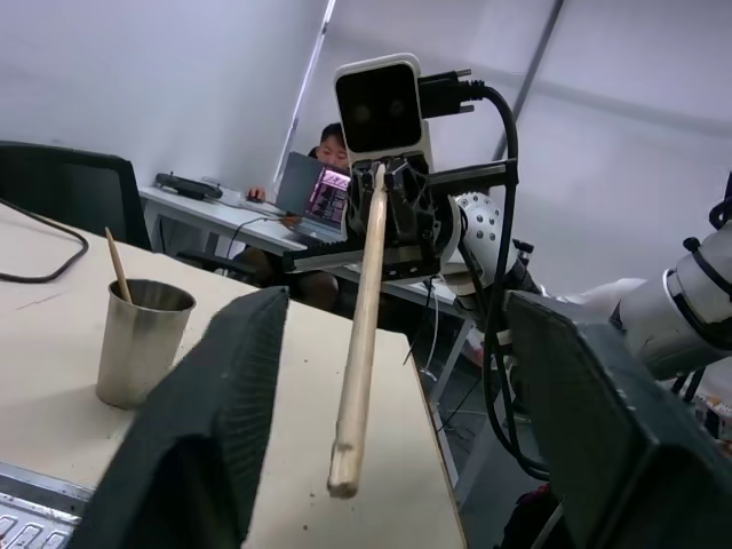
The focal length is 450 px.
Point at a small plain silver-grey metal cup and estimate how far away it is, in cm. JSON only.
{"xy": [138, 342], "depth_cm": 33.3}
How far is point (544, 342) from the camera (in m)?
0.084
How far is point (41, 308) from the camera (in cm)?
44.0
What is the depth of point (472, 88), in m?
0.248
